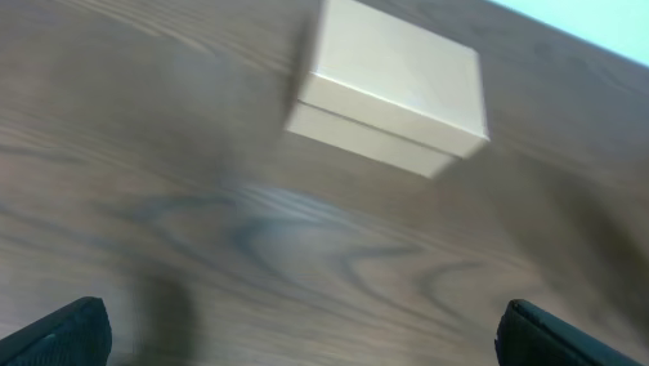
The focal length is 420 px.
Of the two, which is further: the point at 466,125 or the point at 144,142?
the point at 466,125

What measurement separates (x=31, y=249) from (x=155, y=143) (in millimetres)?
144

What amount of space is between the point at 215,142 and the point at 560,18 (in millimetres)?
737

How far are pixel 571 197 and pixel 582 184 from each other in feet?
0.138

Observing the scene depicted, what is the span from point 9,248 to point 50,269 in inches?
1.48

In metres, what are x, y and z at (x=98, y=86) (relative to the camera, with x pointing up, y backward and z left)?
(0.099, -0.416, 0.234)

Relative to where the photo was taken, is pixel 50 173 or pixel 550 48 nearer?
pixel 50 173

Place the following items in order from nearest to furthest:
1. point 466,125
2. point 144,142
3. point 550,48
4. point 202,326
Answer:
point 202,326 → point 144,142 → point 466,125 → point 550,48

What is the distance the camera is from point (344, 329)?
0.402m

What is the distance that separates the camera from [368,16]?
0.462m

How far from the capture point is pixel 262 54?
0.517 metres

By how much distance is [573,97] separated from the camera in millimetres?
730

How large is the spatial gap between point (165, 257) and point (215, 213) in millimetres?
63

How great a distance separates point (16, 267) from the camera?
1.056 feet

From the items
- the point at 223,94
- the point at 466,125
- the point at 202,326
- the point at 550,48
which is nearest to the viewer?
the point at 202,326

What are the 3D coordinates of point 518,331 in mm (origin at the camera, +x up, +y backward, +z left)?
(-32, -92, -41)

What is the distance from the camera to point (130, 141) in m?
0.404

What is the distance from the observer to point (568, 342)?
0.077 m

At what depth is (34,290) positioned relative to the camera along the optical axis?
32.0cm

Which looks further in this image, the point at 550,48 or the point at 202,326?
the point at 550,48

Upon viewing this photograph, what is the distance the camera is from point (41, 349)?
2.85 inches

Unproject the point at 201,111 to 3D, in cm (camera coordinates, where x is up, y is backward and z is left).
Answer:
(7.8, -44.8, 13.5)

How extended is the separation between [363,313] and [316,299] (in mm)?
51
